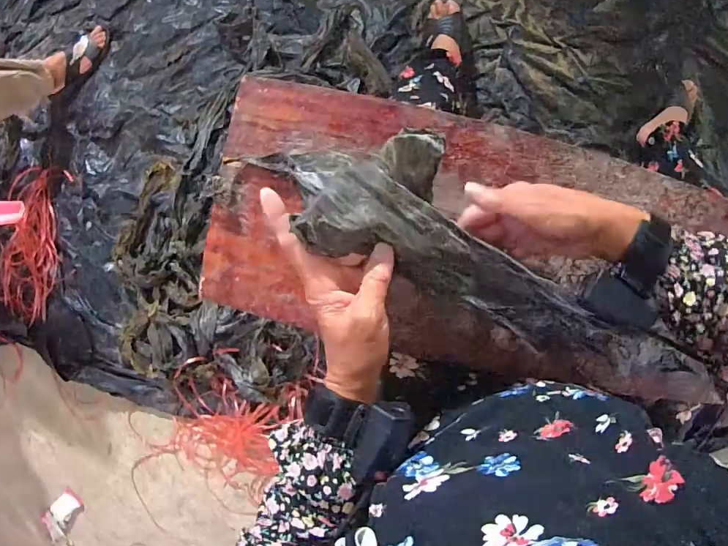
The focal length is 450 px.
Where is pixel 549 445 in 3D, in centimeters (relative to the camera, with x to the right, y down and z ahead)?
(13.2, 12.7, 28.8)

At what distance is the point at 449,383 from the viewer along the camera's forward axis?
49.2 centimetres

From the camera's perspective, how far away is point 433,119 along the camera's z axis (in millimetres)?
420

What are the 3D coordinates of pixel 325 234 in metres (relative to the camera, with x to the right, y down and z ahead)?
(-0.027, -0.027, 0.320)

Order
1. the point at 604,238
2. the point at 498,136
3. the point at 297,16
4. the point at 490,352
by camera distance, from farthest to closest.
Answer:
the point at 297,16
the point at 490,352
the point at 498,136
the point at 604,238

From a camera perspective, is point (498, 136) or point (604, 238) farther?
point (498, 136)

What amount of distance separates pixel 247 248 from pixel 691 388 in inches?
22.12

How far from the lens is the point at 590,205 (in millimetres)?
325

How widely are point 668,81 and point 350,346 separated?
3.290ft

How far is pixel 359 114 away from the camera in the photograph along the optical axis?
437 mm

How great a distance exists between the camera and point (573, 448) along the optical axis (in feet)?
0.903

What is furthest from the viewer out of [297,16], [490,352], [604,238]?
[297,16]

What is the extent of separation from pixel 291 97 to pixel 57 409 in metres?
1.018

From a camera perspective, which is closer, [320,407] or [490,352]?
[320,407]

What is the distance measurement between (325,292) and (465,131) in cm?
21.7

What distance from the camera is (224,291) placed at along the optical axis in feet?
1.555

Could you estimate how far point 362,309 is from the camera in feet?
1.065

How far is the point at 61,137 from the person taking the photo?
93.4 centimetres

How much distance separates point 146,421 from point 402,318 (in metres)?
0.740

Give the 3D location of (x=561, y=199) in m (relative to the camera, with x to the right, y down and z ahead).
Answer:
(0.160, -0.057, 0.334)

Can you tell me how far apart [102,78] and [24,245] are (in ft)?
1.573

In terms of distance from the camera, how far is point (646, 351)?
15.86 inches
